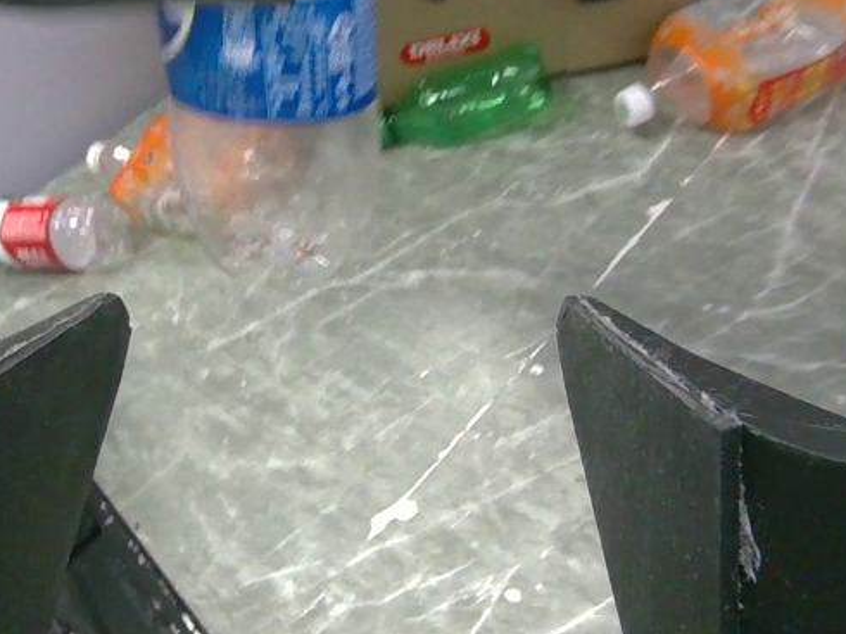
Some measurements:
**Question:** Find: distance between gripper tips and the blue label seen at (263,61). Roughly is fine. Answer in a sentence.
**Answer:** Measured from the fingertips, the blue label seen at (263,61) is 83mm away.

